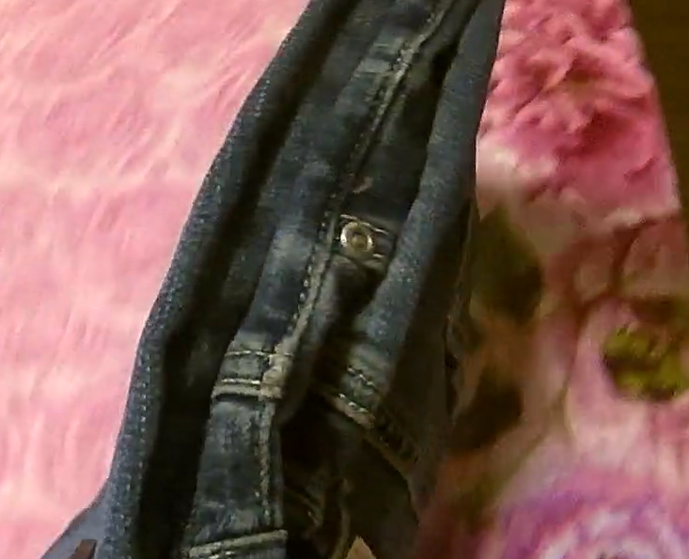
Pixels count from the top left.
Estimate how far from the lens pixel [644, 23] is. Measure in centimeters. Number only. 126.9
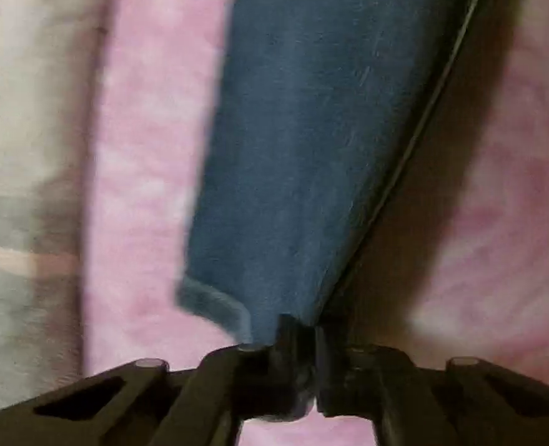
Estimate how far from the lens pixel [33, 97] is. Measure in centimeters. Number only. 34.6
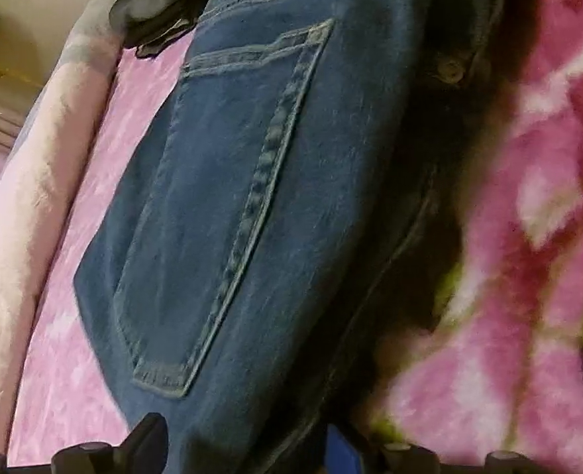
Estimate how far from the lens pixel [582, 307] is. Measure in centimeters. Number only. 10.8
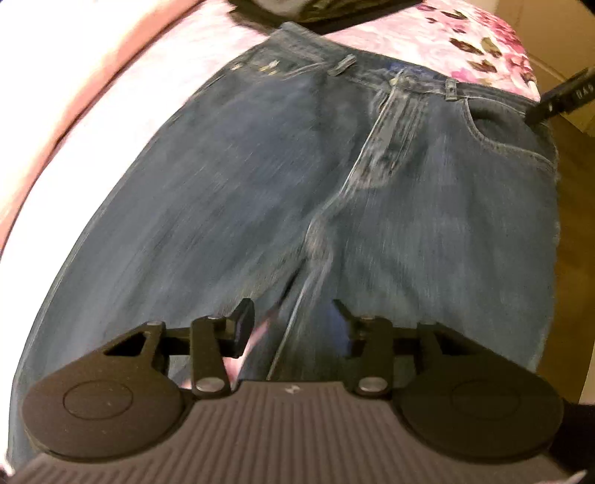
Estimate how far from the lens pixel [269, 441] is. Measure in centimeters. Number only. 4.3
